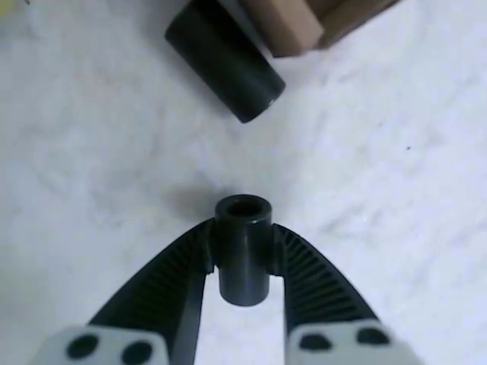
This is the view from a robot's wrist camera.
What's the end-to-end length of the held sleeve at (243, 251)?
[A] 3.7 centimetres
[B] 2.0 centimetres
-> [A] 3.7 centimetres
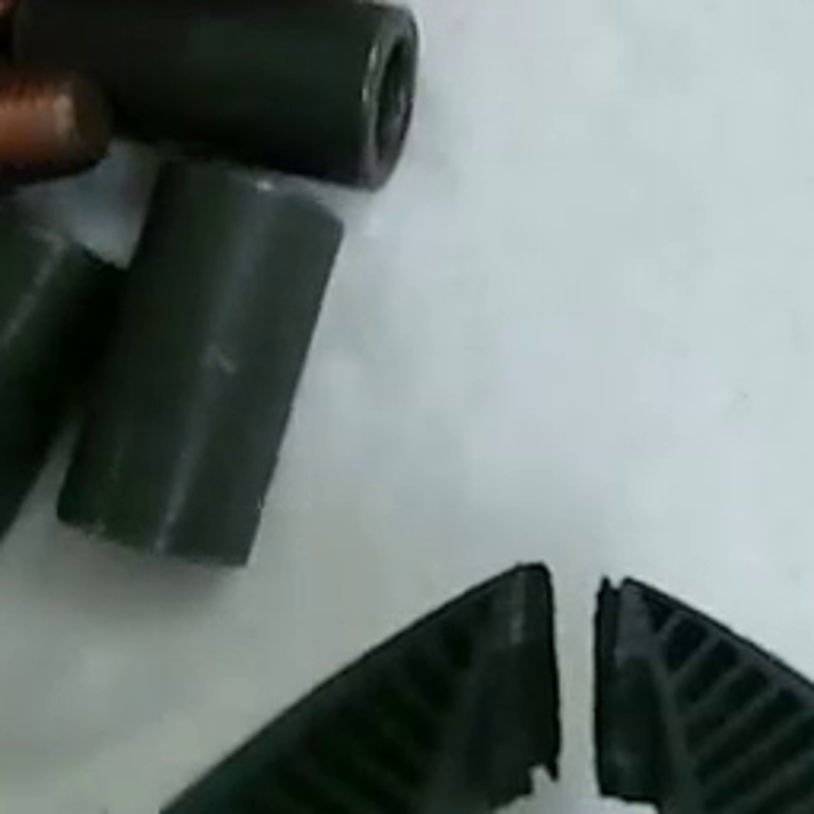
What's the end-to-end length of the sleeves at (205, 360)?
[A] 3.5 centimetres
[B] 6.4 centimetres
-> [A] 3.5 centimetres
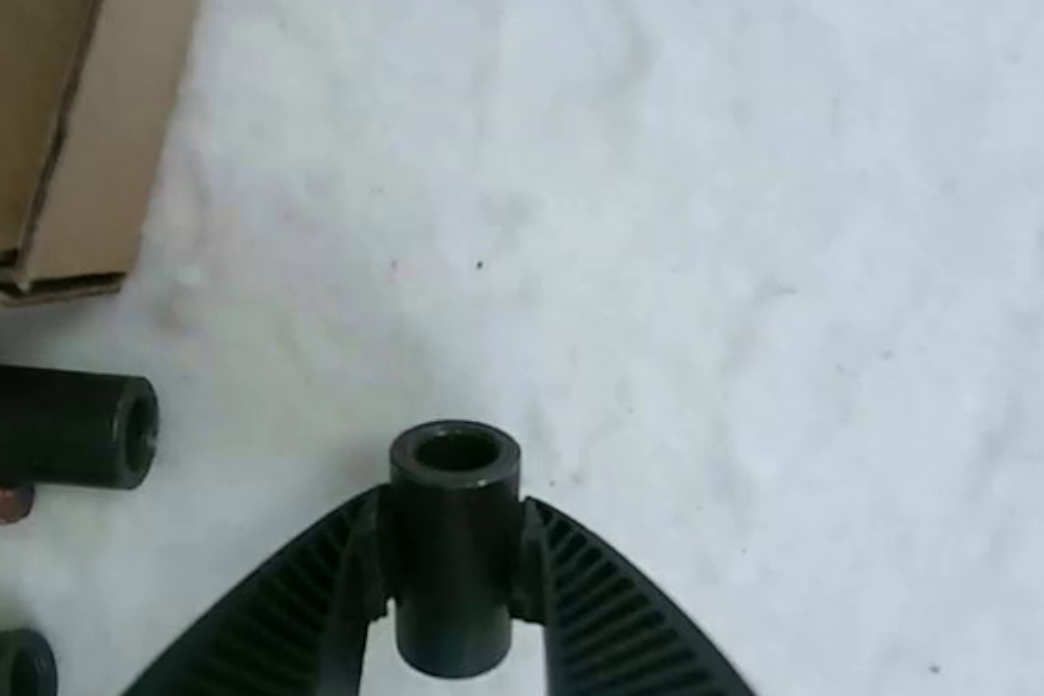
What's the end-to-end length of the sleeve at (455, 591)?
[A] 7.4 centimetres
[B] 3.9 centimetres
-> [B] 3.9 centimetres
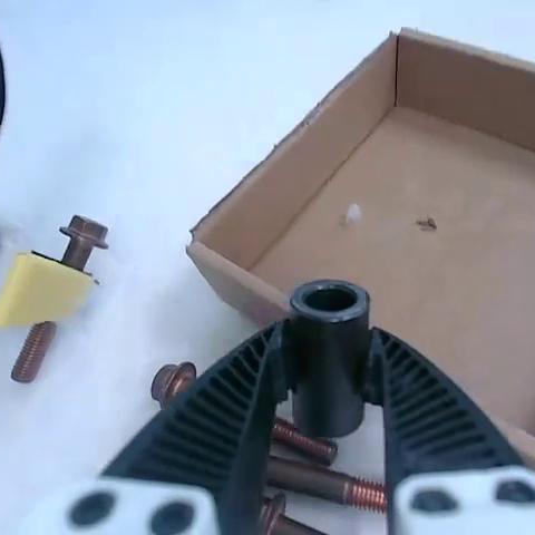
What's the end-to-end length of the black cylindrical sleeve at (331, 391)?
[A] 7.3 centimetres
[B] 4.0 centimetres
-> [B] 4.0 centimetres
